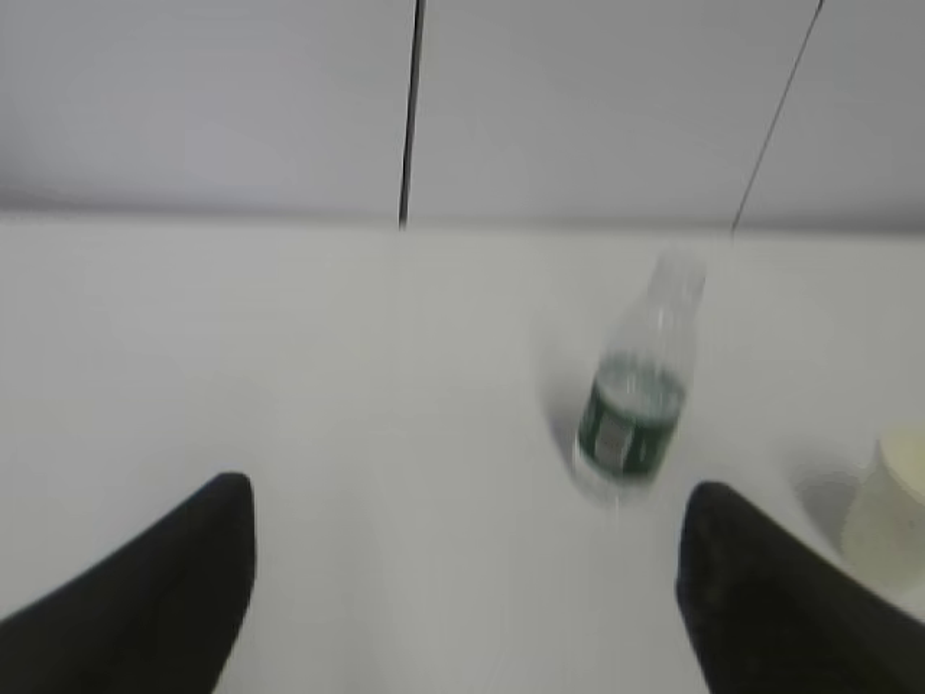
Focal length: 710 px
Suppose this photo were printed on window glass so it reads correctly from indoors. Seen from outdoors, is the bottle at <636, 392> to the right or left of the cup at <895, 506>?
Right
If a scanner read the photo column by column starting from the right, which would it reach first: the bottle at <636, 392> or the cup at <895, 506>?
The cup
